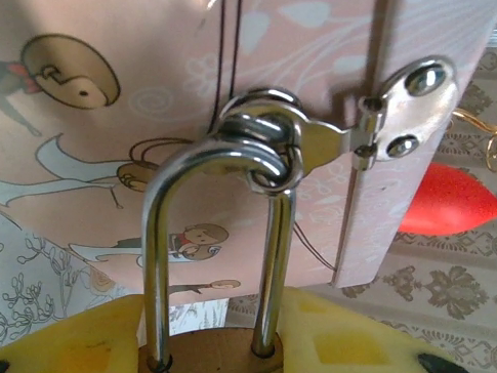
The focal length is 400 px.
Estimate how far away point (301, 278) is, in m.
0.123
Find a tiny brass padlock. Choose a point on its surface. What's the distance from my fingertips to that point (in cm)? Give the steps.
Where the fingertips would meet: pixel (212, 312), depth ≈ 9.4 cm
Tiny brass padlock: pixel (217, 368), depth ≈ 7.3 cm
Ahead = object depth - fingertip depth = 7.3 - 9.4 = -2.1 cm
Right of the fingertips ≈ 0.1 cm
Down from the fingertips ≈ 0.3 cm
Distance = √(ahead² + right² + down²) = √((-2.1)² + 0.1² + 0.3²) = 2.1 cm
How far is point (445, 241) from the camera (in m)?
0.547
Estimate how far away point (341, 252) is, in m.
0.106
